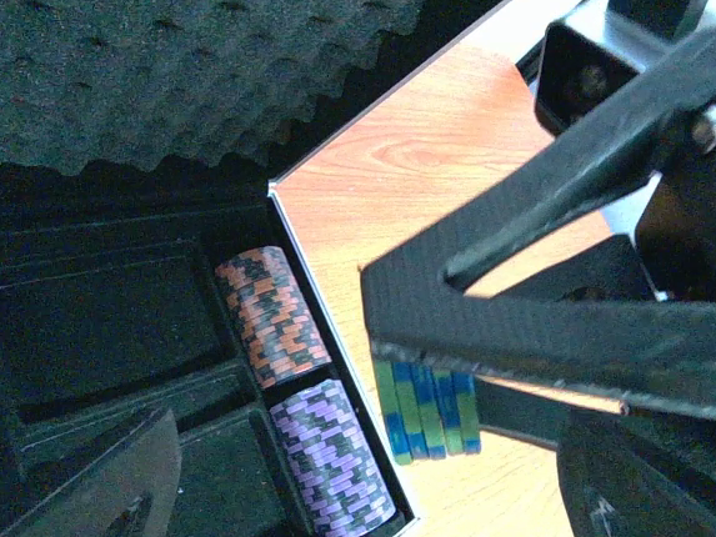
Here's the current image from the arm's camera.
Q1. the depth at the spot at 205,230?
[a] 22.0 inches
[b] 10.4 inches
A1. [b]

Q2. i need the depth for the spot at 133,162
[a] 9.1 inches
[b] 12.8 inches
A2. [a]

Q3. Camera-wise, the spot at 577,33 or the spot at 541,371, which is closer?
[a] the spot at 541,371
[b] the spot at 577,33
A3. [a]

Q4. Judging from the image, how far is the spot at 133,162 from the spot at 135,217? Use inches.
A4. 1.0 inches

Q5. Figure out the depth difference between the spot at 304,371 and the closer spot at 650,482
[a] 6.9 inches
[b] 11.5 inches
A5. [a]

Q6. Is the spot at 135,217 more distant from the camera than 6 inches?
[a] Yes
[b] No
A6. [a]

